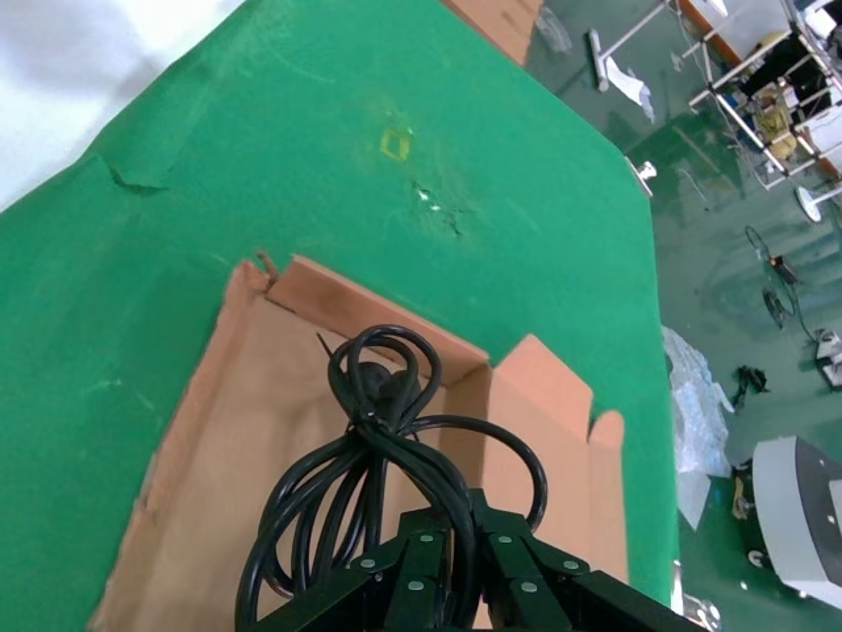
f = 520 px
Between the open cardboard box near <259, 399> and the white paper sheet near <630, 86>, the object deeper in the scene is the white paper sheet.
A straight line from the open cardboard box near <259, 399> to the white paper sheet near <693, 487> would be 194.8 centimetres long.
